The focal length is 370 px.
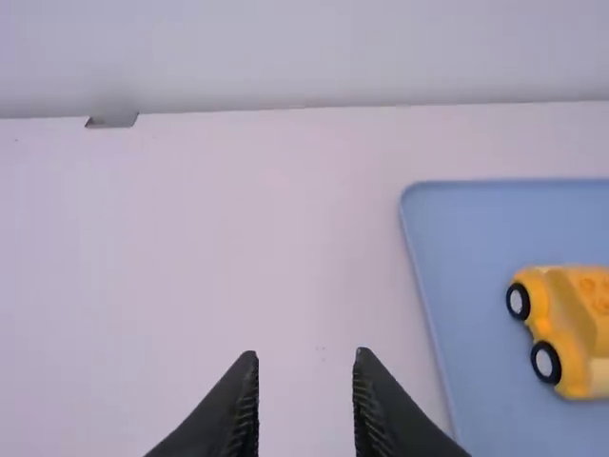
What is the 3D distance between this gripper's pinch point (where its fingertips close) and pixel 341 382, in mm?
191

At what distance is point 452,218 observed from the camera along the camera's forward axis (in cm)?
37.0

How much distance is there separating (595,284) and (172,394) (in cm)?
29.9

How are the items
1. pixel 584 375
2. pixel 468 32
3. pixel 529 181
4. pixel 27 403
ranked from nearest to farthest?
pixel 584 375 < pixel 27 403 < pixel 529 181 < pixel 468 32

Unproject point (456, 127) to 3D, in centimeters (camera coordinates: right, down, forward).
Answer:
(19.5, -13.7, 48.0)

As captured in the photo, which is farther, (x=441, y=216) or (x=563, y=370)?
(x=441, y=216)

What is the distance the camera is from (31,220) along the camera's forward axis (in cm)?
37.8

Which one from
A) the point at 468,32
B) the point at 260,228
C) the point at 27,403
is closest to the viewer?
the point at 27,403

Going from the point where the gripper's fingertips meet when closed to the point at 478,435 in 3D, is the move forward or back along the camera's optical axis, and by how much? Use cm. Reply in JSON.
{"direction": "forward", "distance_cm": 14.6}

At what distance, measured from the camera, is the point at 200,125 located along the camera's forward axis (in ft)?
1.602

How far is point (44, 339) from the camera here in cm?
29.2

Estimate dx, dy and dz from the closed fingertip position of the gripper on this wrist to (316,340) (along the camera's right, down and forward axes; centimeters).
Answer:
(0.8, 4.9, 19.6)

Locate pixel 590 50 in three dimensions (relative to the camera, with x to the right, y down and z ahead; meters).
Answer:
(0.377, -0.241, 0.490)

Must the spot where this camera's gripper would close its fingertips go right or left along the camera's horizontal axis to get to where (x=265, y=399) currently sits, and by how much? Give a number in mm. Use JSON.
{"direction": "left", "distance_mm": 29}

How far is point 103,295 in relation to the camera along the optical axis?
0.318 metres

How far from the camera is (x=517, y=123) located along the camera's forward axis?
48.6 centimetres

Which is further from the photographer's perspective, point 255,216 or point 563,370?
point 255,216

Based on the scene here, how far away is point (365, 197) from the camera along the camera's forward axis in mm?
394

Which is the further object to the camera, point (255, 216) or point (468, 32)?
point (468, 32)

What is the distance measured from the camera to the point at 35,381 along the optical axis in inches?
10.65

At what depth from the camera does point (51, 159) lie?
445mm

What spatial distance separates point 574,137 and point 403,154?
0.223 m

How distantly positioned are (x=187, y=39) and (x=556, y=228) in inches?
18.49

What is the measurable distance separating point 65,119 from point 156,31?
178 mm

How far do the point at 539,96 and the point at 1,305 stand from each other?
2.254 feet

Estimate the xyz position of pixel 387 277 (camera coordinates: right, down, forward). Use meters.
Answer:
(0.072, 0.039, 0.328)

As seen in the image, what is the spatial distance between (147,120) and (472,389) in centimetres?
48.4
